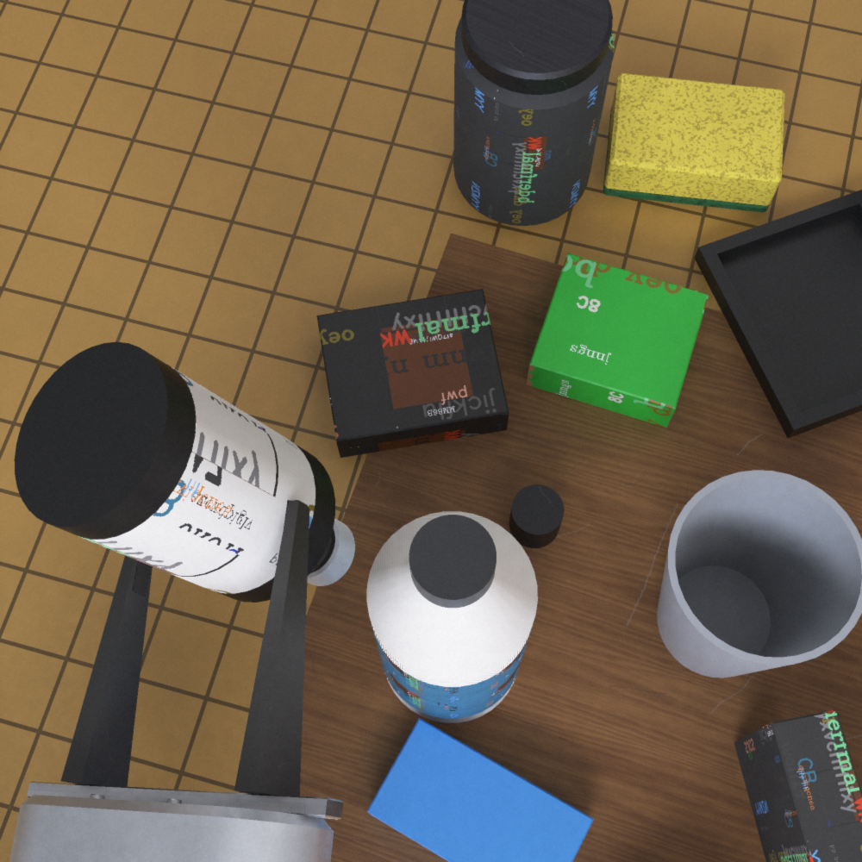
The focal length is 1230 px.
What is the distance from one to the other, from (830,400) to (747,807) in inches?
8.15

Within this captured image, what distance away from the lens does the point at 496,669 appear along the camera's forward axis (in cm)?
46.6

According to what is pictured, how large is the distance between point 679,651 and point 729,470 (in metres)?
0.11

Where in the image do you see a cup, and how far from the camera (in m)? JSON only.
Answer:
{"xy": [758, 576], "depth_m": 0.586}

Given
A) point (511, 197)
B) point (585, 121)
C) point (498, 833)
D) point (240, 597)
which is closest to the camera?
point (240, 597)

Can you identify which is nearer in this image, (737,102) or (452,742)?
(452,742)

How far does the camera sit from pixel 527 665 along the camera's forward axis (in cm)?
58.5

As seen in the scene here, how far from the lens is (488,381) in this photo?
1.999 ft

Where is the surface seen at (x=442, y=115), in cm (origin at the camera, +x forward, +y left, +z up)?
(69.5, -0.7, 17.8)

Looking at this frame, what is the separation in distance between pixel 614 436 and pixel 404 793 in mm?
206

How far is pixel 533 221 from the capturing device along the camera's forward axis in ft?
2.16

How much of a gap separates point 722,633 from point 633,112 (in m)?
0.28

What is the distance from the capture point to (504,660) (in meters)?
0.46

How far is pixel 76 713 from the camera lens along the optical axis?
58.0 cm

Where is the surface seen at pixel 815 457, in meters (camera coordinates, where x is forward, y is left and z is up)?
(0.620, -0.194, -0.013)

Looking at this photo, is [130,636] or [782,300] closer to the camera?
[130,636]

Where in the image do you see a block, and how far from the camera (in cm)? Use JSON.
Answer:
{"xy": [473, 805], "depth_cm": 53.7}

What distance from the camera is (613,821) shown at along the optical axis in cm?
56.0

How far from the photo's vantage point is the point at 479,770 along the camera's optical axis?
0.54m
